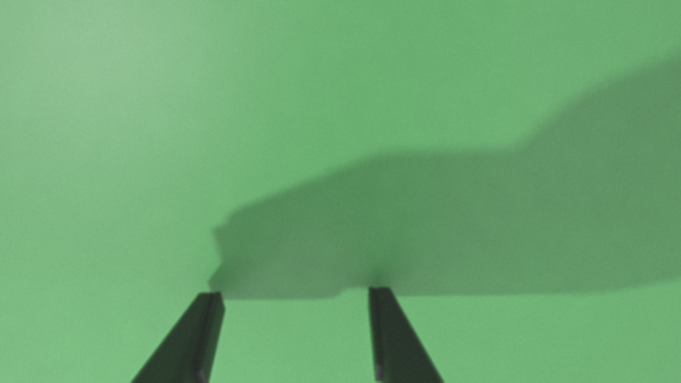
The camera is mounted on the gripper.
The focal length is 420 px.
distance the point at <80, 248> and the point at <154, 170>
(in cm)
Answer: 3.1
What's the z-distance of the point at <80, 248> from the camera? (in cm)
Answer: 9.4
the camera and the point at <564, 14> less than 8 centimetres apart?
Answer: Yes.
